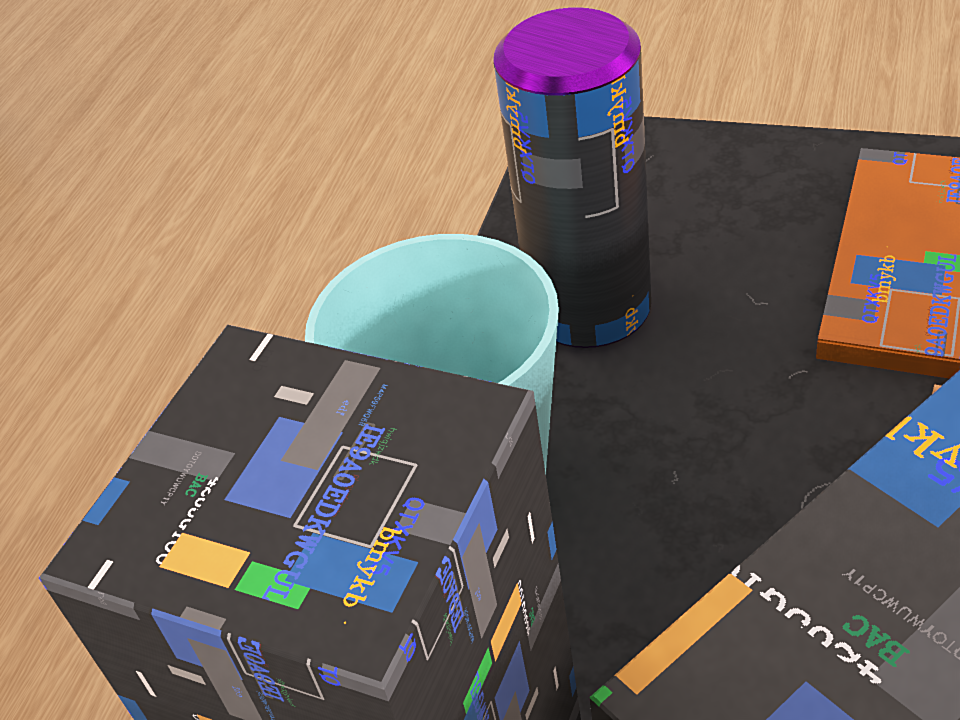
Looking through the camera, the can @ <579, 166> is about 0.450 metres away.
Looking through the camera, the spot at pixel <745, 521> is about 0.451 metres away.
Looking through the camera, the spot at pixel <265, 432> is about 0.249 metres away.
